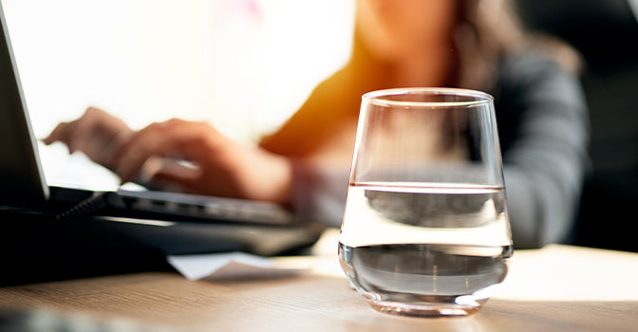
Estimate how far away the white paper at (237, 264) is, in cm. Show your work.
Endpoints: (180, 273), (305, 267)
Actual span ≈ 10.4 cm
Span in the image = √((305 - 180)² + (273 - 267)²) = 125 px
Focal length ≈ 480 px
Distance from the camera = focal length · actual span / span in the image = 480 · 10.4 / 125 = 39.9 cm
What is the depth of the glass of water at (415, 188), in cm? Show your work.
Endpoints: (425, 87), (425, 316)
Actual span ≈ 11.4 cm
Span in the image = 316 - 87 = 229 px
Distance from the camera = focal length · actual span / span in the image = 480 · 11.4 / 229 = 23.9 cm
